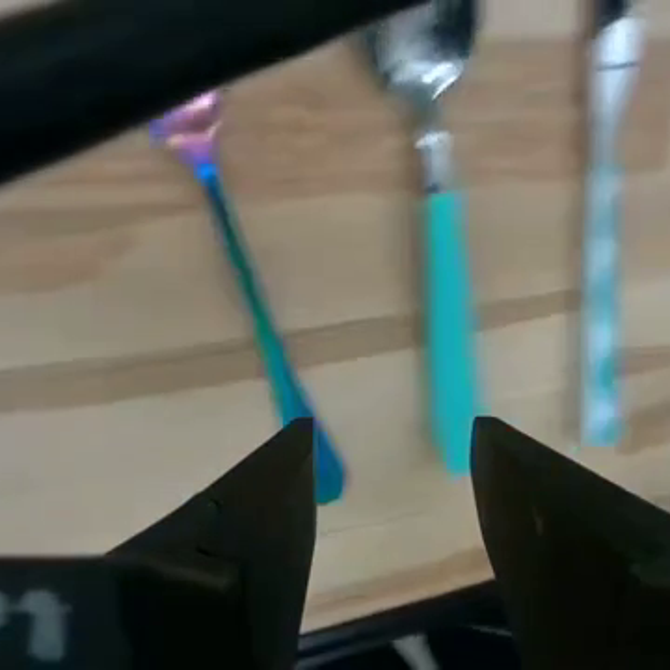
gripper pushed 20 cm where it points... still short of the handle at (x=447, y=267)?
Nope
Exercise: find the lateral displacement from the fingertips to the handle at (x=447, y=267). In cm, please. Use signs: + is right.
2.6
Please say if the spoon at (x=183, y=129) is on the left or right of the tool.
left
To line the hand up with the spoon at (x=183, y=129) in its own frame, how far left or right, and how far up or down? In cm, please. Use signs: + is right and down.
-6.2, -5.3
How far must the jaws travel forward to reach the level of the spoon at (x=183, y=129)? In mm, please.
101
